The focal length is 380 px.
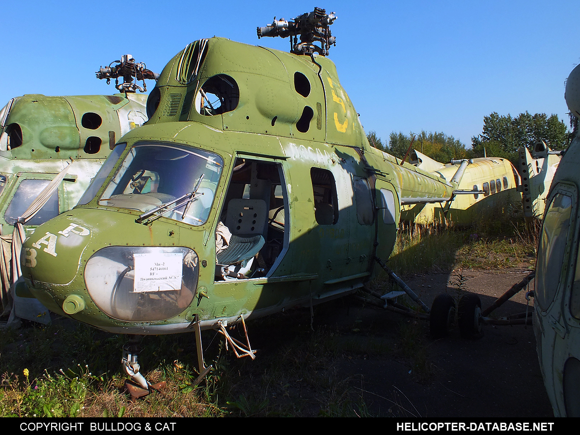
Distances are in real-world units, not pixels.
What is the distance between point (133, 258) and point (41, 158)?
6.33 meters

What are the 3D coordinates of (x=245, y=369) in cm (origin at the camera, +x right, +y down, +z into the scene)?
(-49, 170, 428)

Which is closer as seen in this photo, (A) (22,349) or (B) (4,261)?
(A) (22,349)

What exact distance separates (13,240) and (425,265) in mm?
7880

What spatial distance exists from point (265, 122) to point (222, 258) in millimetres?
1601

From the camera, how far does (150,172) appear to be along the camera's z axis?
3.68 meters

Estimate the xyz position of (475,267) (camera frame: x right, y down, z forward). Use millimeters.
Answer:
(4085, 1110, 8487)

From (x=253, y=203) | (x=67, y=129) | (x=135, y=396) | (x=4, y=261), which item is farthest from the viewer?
(x=67, y=129)

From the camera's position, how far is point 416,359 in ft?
14.3

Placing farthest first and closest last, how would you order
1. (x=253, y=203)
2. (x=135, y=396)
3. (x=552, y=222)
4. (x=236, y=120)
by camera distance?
1. (x=253, y=203)
2. (x=236, y=120)
3. (x=135, y=396)
4. (x=552, y=222)

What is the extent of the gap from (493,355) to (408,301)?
1.97 meters

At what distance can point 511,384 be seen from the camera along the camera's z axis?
155 inches

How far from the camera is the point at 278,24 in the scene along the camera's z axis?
5.76 m

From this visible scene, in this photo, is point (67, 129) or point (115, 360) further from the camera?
point (67, 129)

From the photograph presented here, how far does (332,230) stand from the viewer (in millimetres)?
4596

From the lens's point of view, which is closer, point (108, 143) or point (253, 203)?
point (253, 203)

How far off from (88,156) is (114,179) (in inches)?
214

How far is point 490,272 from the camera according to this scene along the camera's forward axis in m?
8.10

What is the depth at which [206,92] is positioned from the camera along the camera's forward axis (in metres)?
4.47

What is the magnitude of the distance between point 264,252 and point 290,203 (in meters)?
1.19

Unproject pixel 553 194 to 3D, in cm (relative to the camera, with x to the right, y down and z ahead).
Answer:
(200, -18, 292)

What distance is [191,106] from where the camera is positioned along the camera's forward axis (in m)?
4.18

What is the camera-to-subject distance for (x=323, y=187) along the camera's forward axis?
5.82 m
